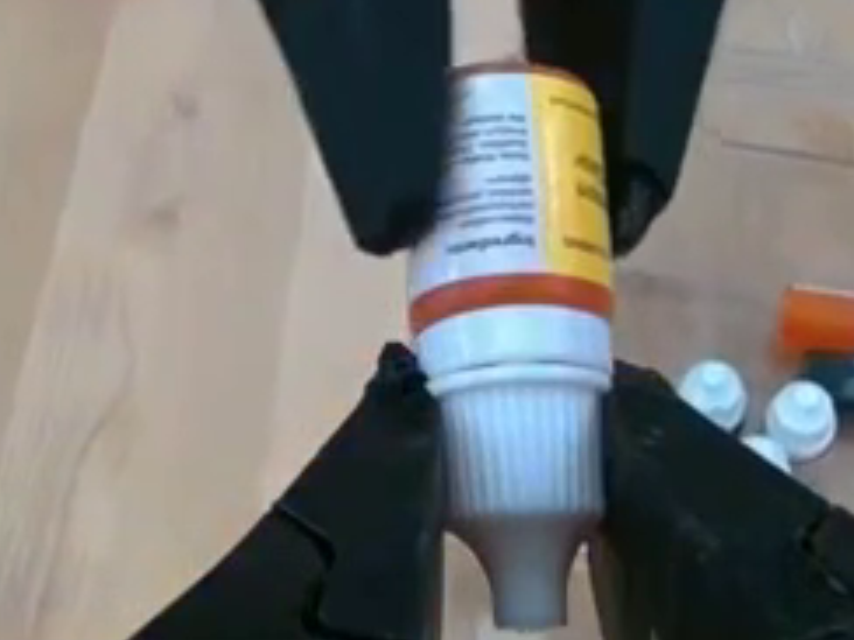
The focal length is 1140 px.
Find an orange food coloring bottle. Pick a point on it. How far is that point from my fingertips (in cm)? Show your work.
Where the fingertips would meet: at (499, 402), depth ≈ 11.0 cm
Orange food coloring bottle: at (516, 211), depth ≈ 10.0 cm
Forward = object depth - fingertip depth = 10.0 - 11.0 = -1.0 cm
Right of the fingertips ≈ 0.1 cm
Down from the fingertips ≈ -1.8 cm
Straight-line distance = √(forward² + right² + down²) = √((-1.0)² + 0.1² + (-1.8)²) = 2.1 cm
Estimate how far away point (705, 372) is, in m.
0.298
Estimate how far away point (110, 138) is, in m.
0.432
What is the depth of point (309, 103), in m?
0.105
